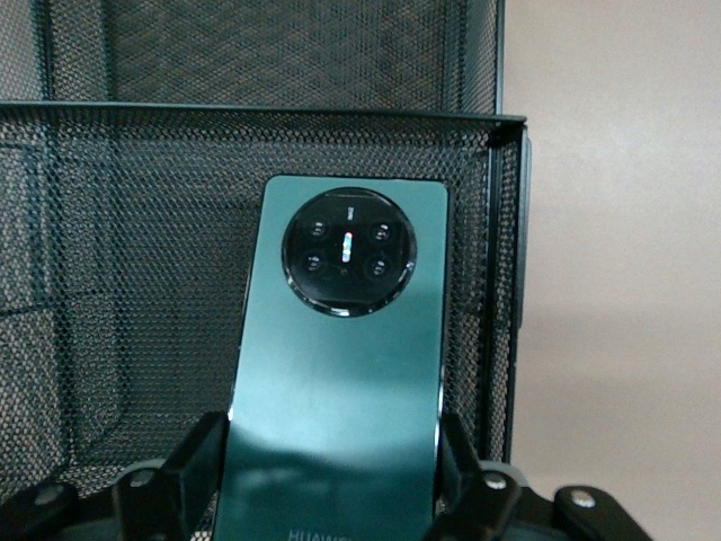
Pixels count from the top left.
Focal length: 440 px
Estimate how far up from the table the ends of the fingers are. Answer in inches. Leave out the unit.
6.7

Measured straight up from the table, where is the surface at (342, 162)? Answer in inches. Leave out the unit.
0.7

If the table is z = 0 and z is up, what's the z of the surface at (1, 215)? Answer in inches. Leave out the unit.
4.2

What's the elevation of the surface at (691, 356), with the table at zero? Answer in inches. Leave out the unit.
0.0

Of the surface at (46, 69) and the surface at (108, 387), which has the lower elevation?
surface at (108, 387)

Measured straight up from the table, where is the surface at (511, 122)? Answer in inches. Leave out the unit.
6.0

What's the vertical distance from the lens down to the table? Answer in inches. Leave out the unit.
12.9

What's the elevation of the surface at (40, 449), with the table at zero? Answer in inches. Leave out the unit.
3.5

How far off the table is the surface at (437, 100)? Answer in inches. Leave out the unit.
0.0

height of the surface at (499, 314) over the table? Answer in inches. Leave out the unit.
5.4

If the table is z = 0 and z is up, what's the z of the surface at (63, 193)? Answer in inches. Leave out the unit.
2.3

